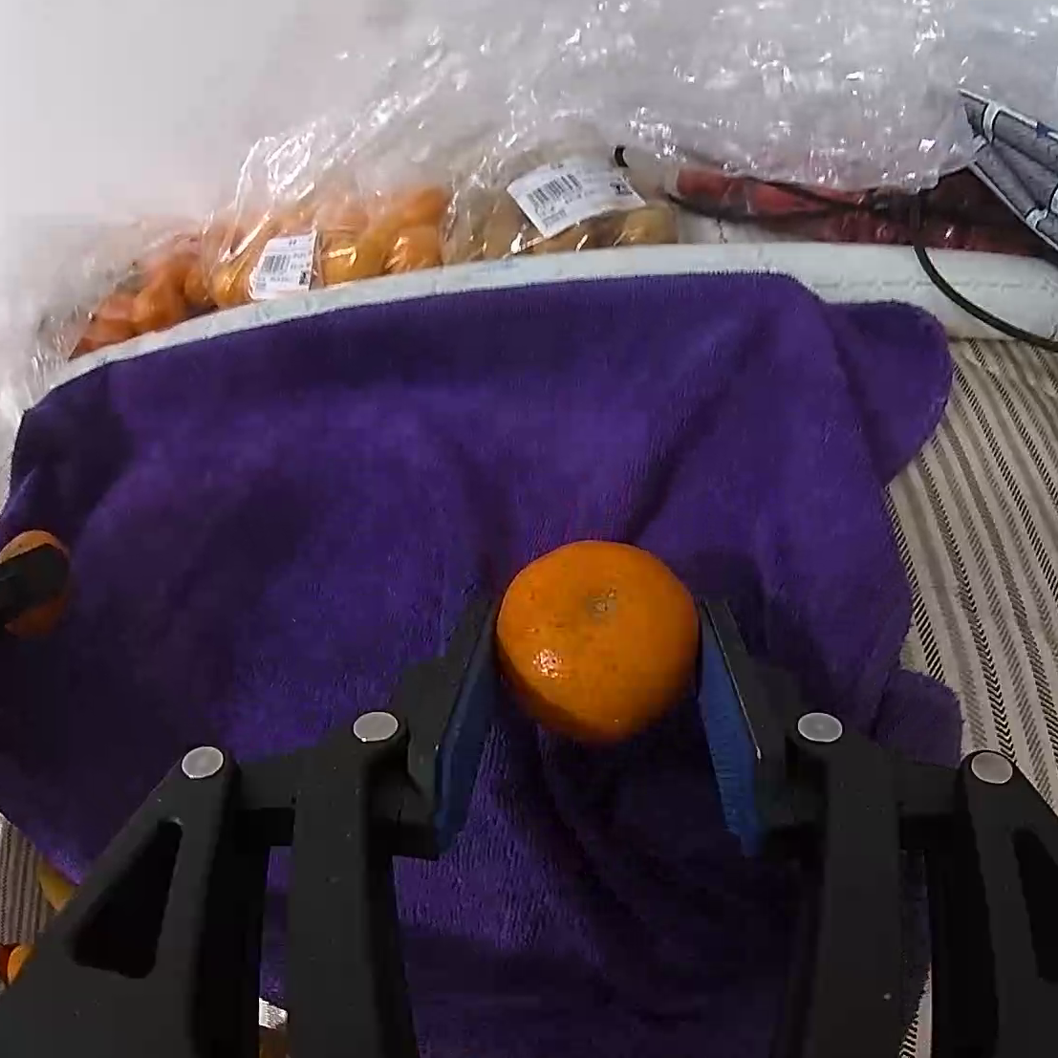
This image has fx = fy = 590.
| the oval orange fruit at (598,624) grip opening | 3.8cm |
| the oval orange fruit at (598,624) distance to camera | 10.2cm |
